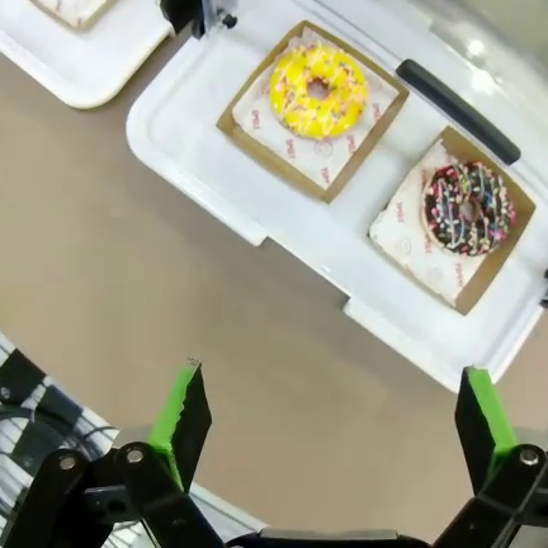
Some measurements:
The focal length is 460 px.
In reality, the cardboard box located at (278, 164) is 13.5 cm wide.
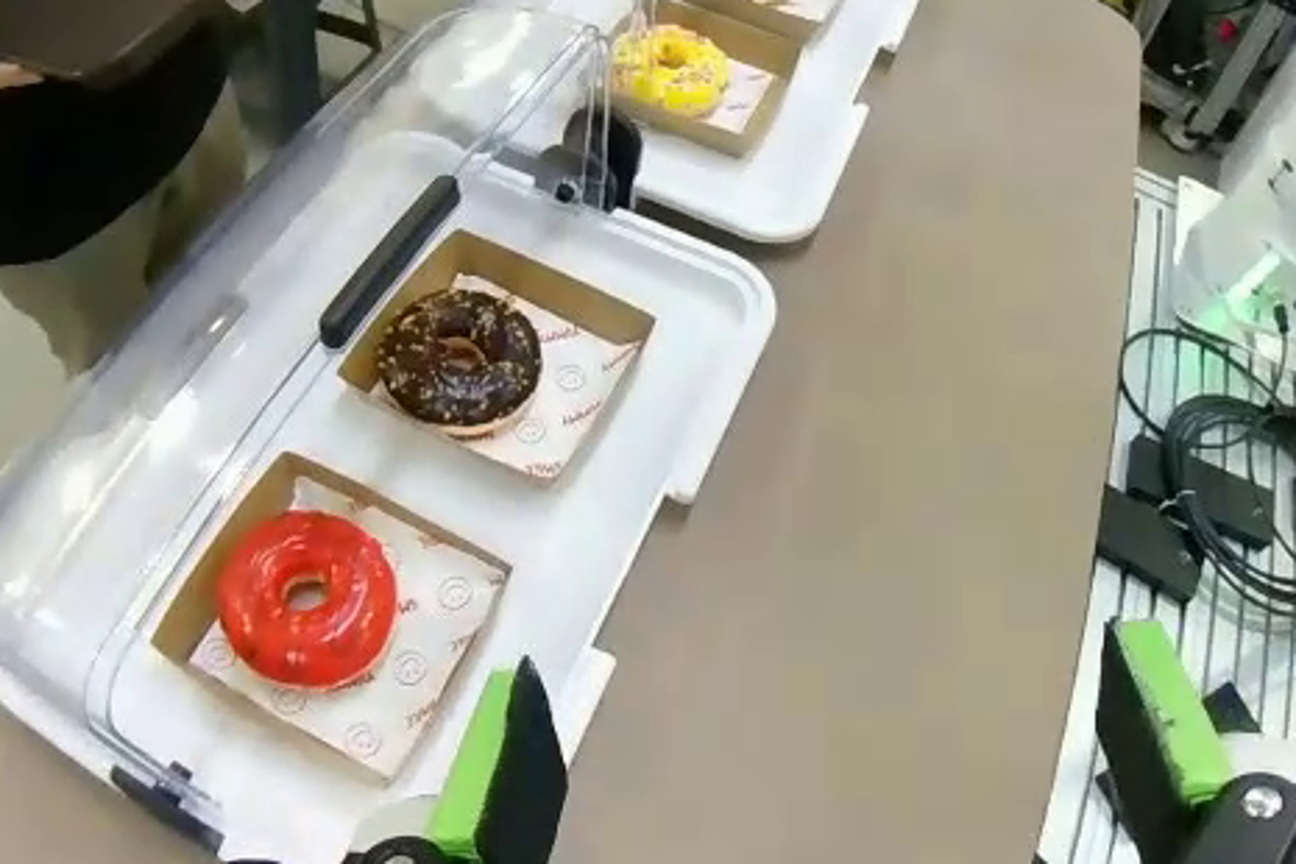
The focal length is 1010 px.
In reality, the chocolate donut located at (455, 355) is 9.1 cm wide.
